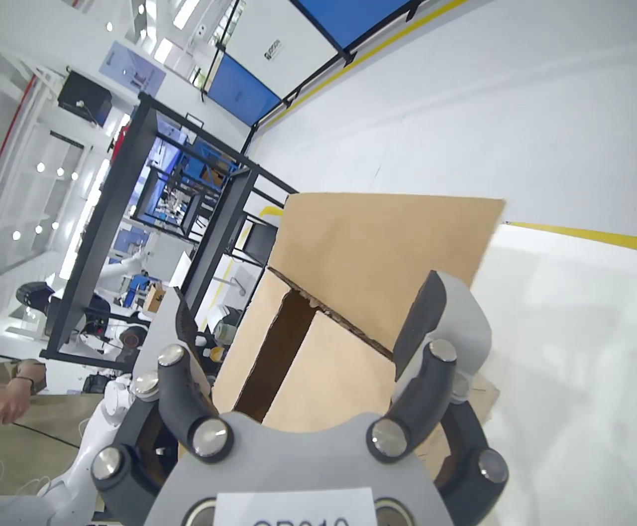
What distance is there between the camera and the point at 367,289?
0.203 metres

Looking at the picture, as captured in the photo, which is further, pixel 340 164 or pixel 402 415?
pixel 340 164

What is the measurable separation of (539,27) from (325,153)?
4.818 feet

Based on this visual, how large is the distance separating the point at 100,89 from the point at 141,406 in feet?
13.361

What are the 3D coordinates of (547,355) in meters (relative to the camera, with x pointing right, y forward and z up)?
(0.226, 0.217, -0.087)

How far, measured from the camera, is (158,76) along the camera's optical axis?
2.801 m

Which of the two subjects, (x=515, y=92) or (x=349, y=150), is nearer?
(x=515, y=92)

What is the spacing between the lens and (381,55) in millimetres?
1951

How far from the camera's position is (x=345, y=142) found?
6.146 ft

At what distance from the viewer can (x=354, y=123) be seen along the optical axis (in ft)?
6.182

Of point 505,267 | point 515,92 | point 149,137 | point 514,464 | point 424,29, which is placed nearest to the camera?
point 514,464

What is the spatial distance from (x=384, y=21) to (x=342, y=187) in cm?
157.8

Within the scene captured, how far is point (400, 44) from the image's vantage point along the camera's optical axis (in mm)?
1769

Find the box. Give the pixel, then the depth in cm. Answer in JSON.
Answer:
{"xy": [349, 280], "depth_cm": 22.3}

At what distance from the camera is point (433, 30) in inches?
59.95

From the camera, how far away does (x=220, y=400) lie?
36.5cm

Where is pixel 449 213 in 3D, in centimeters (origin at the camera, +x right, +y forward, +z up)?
(9.2, 15.8, 3.3)

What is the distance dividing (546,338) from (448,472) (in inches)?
9.70
